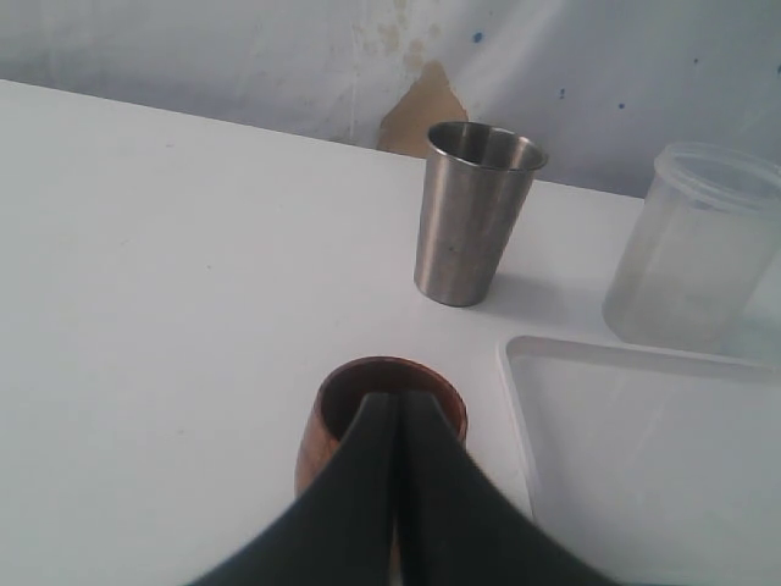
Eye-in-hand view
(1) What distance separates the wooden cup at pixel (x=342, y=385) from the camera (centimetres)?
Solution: 28.0 cm
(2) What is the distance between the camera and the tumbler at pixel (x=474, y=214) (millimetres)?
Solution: 418 mm
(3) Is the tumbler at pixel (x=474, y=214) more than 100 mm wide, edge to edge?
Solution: nope
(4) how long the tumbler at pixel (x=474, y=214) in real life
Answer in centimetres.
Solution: 14.1 cm
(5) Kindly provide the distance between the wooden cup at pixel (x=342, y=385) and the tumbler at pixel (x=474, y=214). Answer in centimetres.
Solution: 18.5 cm
